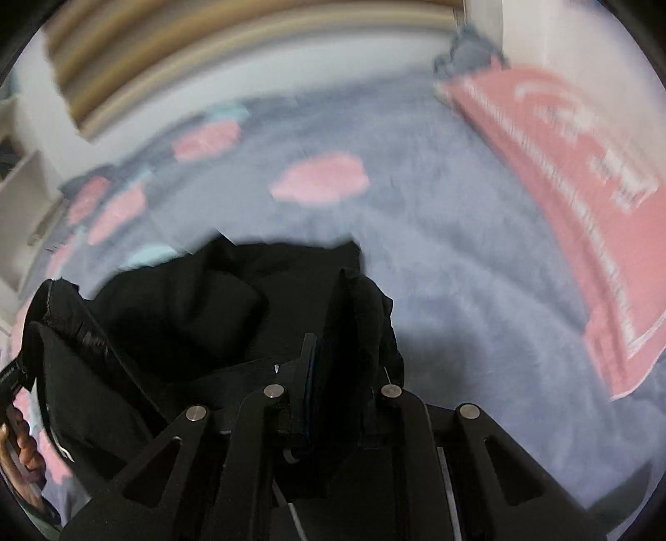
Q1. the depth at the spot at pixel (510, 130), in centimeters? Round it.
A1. 32 cm.

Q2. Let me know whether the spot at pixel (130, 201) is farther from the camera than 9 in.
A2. Yes.

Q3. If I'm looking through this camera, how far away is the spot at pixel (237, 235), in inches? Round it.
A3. 14 in.

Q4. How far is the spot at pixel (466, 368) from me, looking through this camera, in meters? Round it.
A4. 0.20 m.

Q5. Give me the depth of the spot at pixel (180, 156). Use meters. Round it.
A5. 0.55 m.

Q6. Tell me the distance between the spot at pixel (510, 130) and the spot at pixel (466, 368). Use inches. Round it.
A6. 16 in.

